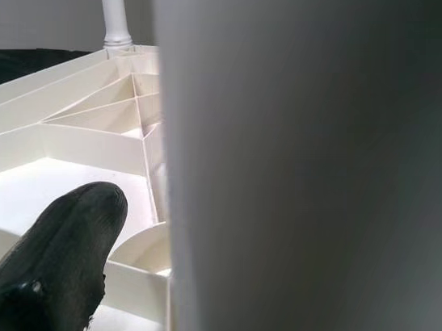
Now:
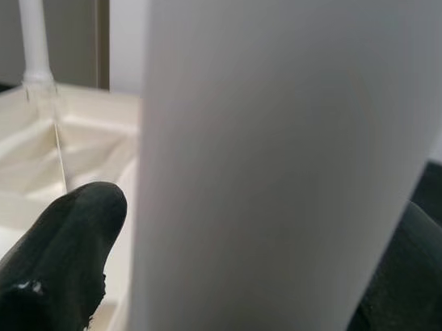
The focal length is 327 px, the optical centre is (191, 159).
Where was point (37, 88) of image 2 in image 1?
[116, 48]
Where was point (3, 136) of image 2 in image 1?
[87, 88]
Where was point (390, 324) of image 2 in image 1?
out of view
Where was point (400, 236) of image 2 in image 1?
out of view
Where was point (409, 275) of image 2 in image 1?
out of view
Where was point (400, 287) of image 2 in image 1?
out of view
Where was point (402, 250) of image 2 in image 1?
out of view
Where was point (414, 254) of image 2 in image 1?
out of view
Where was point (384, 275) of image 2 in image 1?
out of view
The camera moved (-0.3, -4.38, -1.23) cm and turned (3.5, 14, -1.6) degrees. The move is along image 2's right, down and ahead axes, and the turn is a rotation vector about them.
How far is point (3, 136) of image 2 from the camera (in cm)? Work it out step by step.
Match in image 1: (87, 88)
Lens distortion: small
Without the rotation = (87, 88) rotated by (-3.5, -14, 1.6) degrees = (-6, 97)
Disparity in y = 97 - 136 = -39 px
Pixels from centre = 97 - 159 = -62 px
Depth = (focal length · move down - pixels from centre · move ahead) / disparity = (327 · (-4.38) - (-62) · (-1.23)) / (-39) = (-1432.26 - 76.26) / (-39) = -1508.52 / (-39) = 38.7 cm
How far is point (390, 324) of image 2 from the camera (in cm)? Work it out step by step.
Match in image 1: out of view, so can't triangulate
Depth ≈ 6.1 cm
